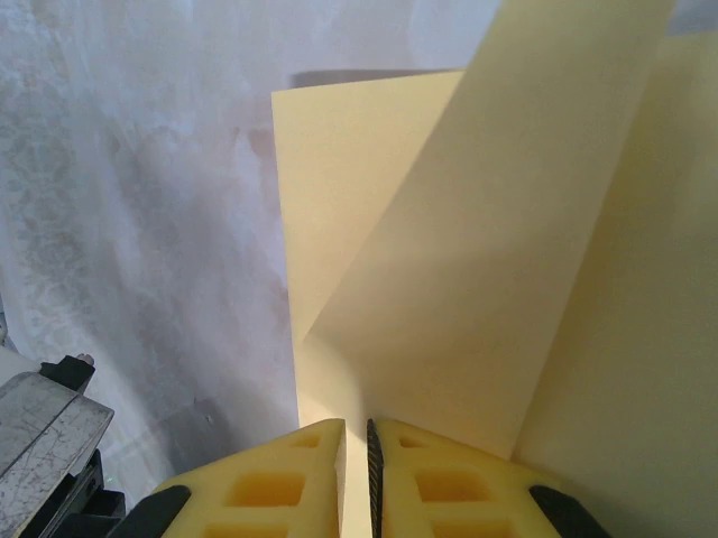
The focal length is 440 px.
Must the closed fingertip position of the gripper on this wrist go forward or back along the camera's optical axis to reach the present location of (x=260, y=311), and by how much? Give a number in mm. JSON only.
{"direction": "forward", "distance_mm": 25}

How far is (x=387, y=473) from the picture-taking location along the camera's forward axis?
0.222ft

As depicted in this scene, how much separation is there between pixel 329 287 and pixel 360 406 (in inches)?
1.07

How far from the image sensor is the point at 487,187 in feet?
0.222

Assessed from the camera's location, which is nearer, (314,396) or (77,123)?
(314,396)

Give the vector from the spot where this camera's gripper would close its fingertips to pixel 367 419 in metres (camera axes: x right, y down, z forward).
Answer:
(0.001, -0.003, 0.004)

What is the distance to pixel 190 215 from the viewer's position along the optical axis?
0.445 ft

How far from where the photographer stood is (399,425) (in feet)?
0.275

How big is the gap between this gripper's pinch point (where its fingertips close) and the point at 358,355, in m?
0.018

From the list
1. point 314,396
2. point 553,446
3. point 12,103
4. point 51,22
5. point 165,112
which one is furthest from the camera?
point 12,103

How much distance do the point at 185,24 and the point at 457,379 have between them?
11.4 cm

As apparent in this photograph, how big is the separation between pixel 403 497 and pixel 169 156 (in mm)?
121

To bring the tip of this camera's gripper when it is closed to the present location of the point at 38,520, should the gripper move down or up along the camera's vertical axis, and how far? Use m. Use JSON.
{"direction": "down", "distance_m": 0.040}

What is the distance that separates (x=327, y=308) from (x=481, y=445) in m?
0.042

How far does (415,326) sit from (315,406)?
0.041 meters

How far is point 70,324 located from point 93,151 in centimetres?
14.3

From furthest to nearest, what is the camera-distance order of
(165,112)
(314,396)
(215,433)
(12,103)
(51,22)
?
(12,103) → (51,22) → (215,433) → (165,112) → (314,396)

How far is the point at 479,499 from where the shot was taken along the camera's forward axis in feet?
0.220

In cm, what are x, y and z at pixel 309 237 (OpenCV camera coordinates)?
(-1.1, -0.8, 9.8)

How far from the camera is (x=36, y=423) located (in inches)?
3.69

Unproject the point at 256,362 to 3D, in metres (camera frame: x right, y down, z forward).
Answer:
(-0.029, 0.025, 0.126)

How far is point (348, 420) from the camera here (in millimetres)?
102

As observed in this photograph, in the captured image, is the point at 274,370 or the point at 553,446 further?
the point at 274,370

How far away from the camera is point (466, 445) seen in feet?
0.250

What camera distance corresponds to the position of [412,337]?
3.30 inches

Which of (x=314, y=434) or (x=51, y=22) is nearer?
(x=314, y=434)

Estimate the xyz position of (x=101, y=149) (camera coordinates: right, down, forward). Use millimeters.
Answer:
(-105, -51, 178)
